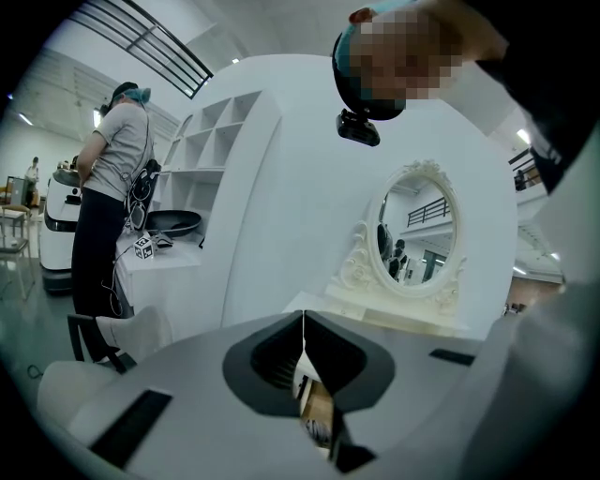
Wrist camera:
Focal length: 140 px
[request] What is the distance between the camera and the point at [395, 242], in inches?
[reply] About 24.9 inches from the camera.
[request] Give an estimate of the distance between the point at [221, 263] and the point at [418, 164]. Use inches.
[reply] My estimate is 47.3 inches.
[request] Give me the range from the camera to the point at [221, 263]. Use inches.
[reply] The depth is 30.5 inches.
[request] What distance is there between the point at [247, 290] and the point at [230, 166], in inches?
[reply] Around 28.4 inches, point to point.
